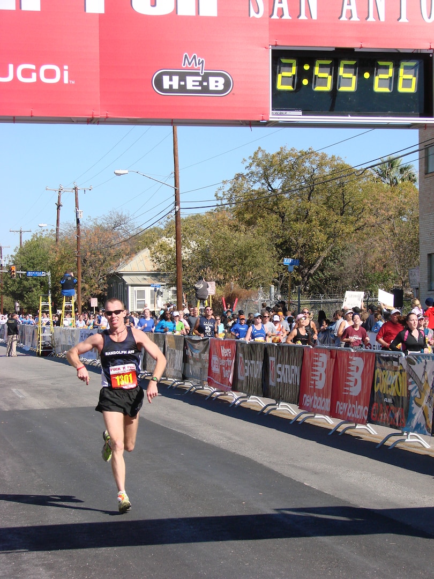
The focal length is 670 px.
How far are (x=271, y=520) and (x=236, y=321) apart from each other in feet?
47.4

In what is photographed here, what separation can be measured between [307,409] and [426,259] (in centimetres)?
1613

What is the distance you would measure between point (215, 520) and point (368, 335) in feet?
32.6

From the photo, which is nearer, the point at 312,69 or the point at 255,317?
the point at 312,69

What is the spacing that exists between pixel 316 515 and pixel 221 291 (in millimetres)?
37424

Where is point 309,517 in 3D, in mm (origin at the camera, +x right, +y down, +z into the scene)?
(810, 1982, 5801)

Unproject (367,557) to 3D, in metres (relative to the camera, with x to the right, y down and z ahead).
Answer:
(1.09, 1.94, 4.81)

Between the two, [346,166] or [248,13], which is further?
[346,166]

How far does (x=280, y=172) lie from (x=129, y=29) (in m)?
37.3

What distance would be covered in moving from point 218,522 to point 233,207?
42.6m

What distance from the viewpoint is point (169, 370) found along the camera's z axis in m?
16.7

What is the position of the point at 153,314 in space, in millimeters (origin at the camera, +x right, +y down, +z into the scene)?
(-2714, 1088, 28453)

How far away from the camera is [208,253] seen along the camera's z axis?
142ft

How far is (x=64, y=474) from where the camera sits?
7480 millimetres

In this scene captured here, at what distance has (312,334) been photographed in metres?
16.7

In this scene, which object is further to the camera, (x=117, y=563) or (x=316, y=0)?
(x=316, y=0)

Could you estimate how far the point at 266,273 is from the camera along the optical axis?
137ft

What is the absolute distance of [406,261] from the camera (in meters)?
36.1

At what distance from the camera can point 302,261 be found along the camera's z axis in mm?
45281

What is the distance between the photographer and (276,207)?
44406 millimetres

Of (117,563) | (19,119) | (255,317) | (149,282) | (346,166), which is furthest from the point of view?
(149,282)

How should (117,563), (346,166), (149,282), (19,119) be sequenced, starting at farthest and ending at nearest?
(149,282) > (346,166) > (19,119) > (117,563)

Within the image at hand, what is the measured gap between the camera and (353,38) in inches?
307
